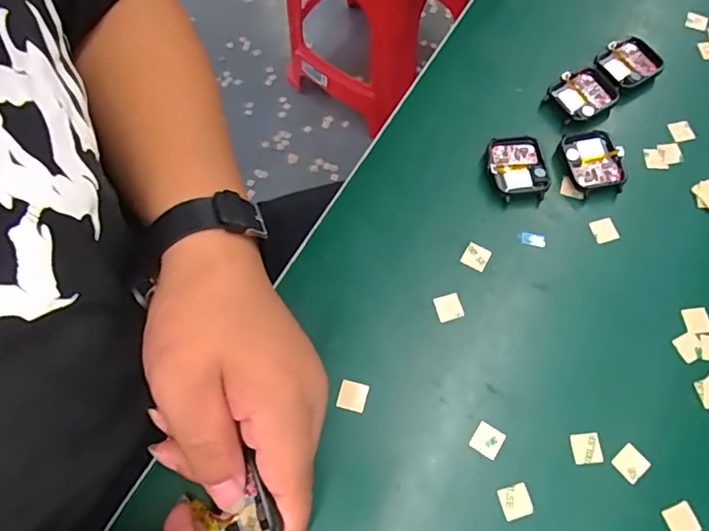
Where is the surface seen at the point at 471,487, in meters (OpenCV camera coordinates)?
(0.063, 0.119, 0.281)

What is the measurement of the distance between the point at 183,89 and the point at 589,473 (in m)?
0.33

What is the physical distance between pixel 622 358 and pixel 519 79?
8.30 inches

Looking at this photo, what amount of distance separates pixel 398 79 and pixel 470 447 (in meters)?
0.87

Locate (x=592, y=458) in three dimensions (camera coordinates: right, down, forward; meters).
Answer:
(0.130, 0.106, 0.282)

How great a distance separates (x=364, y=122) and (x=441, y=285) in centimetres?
91.1

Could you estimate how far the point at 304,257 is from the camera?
33.3 cm

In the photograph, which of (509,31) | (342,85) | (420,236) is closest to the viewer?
(420,236)

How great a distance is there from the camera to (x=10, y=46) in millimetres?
217

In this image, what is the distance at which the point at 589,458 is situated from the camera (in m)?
0.28

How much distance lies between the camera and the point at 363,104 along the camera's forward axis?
1141mm

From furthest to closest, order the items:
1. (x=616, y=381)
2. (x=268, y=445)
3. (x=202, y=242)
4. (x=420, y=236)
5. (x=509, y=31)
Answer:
(x=509, y=31), (x=420, y=236), (x=616, y=381), (x=202, y=242), (x=268, y=445)

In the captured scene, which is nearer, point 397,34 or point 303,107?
point 397,34

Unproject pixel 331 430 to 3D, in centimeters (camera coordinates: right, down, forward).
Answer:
(-1.2, 9.1, 29.6)

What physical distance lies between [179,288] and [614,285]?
0.25 m

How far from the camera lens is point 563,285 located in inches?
12.68

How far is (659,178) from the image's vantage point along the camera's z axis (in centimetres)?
34.7

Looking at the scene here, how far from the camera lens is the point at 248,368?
23.2cm

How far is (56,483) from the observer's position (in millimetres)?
253

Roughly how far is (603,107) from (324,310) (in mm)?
239

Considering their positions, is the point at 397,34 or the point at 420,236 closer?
the point at 420,236

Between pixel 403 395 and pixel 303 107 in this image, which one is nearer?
pixel 403 395

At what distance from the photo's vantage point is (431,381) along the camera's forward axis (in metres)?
0.30
